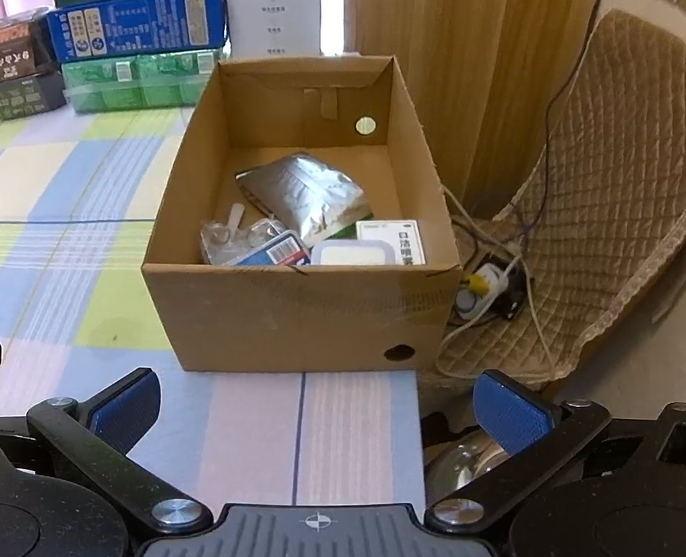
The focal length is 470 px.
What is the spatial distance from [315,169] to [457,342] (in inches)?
19.68

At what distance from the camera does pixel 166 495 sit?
0.061 m

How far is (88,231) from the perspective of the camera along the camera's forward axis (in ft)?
1.755

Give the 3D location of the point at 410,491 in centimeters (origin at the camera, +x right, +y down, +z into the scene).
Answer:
(5.6, 17.4, 36.3)

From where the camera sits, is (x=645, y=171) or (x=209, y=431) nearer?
(x=209, y=431)

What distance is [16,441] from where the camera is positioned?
7.2 centimetres

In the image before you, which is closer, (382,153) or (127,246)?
(127,246)

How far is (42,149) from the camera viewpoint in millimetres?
647

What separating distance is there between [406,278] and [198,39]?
53.3 centimetres

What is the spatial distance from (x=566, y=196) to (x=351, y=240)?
0.622 meters

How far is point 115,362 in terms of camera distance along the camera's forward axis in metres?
0.428

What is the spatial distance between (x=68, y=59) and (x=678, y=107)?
96.7 cm

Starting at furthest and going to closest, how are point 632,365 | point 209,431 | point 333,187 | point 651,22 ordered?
point 632,365 → point 651,22 → point 333,187 → point 209,431

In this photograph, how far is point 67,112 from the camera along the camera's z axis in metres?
0.717

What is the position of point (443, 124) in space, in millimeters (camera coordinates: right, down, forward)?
(225, -336, 1006)

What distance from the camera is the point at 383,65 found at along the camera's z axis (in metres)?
0.555

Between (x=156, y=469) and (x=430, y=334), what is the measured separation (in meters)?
0.258

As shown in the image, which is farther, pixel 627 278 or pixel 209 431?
pixel 627 278

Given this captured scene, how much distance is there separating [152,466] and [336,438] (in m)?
0.161

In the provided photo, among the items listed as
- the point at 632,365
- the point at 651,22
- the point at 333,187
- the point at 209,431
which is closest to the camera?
the point at 209,431

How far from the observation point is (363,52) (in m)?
0.865

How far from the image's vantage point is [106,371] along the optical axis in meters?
0.422

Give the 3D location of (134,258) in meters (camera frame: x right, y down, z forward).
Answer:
(-0.236, -0.022, 0.510)
